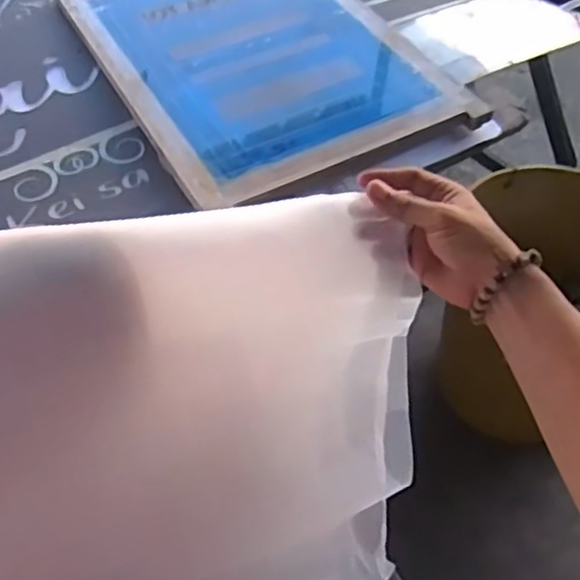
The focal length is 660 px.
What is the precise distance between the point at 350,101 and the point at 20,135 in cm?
53.0

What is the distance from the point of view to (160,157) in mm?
983

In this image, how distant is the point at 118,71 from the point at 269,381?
0.665 metres

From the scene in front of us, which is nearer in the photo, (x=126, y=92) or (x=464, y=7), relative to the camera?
(x=126, y=92)

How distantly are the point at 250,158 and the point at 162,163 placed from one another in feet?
0.447

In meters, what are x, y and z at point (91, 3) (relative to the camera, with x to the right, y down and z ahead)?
(-0.373, -0.538, 1.218)

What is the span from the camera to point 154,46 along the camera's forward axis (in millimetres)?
1136

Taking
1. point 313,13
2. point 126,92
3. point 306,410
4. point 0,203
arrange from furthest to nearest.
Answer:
1. point 313,13
2. point 126,92
3. point 0,203
4. point 306,410

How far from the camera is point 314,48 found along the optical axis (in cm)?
114.2

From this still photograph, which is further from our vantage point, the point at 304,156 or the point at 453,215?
the point at 304,156

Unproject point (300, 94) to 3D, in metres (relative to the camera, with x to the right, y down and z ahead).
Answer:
(0.017, -0.315, 1.051)

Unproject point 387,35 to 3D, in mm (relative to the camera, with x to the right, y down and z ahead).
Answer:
(173, -453, 1152)

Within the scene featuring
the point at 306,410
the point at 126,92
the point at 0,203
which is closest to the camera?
the point at 306,410

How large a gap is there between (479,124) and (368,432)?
0.574 metres

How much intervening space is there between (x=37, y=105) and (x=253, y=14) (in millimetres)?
425

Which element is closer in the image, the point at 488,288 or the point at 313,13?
the point at 488,288

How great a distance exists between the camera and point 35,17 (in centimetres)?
122.9

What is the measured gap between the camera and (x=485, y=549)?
1.567 m

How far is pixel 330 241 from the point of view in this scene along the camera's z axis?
0.576 metres

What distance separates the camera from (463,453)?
5.272 ft

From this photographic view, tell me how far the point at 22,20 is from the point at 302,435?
987 mm

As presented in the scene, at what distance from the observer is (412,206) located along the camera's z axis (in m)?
0.518

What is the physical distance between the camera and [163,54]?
1126 mm
